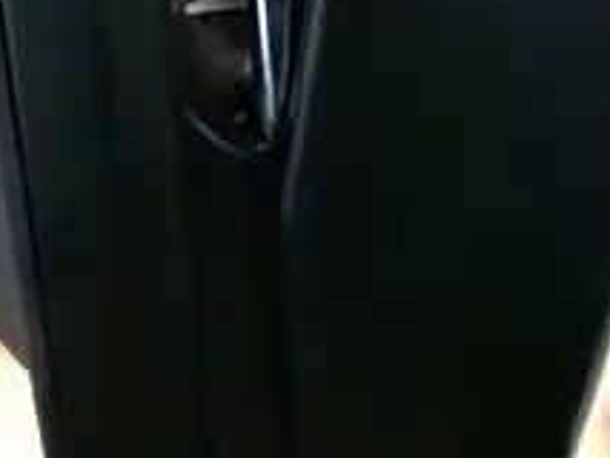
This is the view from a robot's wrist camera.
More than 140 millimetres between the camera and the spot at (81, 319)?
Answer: No.
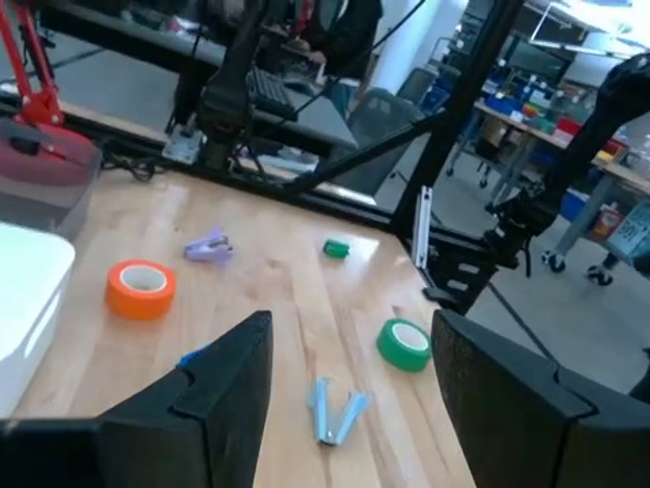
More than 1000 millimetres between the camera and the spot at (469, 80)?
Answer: No.
